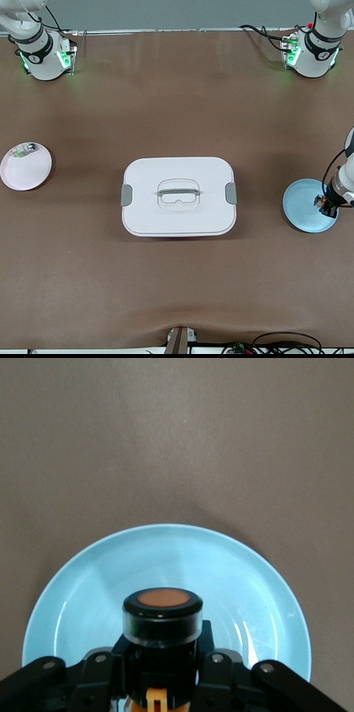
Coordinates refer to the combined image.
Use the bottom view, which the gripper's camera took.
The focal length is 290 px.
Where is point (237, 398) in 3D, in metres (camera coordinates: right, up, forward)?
(0.040, 0.090, 0.187)

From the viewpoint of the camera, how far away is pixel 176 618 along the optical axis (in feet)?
0.372

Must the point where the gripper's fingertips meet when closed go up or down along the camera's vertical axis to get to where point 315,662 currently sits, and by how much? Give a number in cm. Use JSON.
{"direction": "down", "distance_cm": 2.9}

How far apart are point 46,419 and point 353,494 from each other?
0.699 feet

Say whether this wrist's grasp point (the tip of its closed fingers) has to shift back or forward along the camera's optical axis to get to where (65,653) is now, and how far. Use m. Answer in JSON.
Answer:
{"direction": "forward", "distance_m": 0.032}

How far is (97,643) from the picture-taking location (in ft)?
0.643

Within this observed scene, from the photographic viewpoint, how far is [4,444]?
0.621 feet

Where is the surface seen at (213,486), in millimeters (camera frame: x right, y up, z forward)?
(25, 33, 192)

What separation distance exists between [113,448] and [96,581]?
0.089m

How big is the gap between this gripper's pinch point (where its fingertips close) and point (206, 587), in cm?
4.8

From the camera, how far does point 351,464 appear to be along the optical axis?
19.2 centimetres

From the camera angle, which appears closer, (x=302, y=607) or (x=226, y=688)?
(x=226, y=688)

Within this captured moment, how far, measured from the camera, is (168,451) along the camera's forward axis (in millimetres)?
190

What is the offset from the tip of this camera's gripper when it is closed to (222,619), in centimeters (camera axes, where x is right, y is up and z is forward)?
(3.6, 0.6, 3.1)

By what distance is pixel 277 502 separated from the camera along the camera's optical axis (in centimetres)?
19.4

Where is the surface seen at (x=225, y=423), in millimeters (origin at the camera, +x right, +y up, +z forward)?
(32, 74, 189)

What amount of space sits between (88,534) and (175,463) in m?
0.076

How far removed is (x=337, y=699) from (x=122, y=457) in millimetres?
235

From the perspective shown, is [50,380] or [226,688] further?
[50,380]

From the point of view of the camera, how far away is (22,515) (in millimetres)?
193

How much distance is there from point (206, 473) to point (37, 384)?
0.123 metres

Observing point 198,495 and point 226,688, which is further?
point 198,495

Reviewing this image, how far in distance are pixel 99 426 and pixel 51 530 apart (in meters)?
0.076

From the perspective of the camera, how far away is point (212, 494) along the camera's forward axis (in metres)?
0.193

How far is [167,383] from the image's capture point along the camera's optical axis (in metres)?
0.187
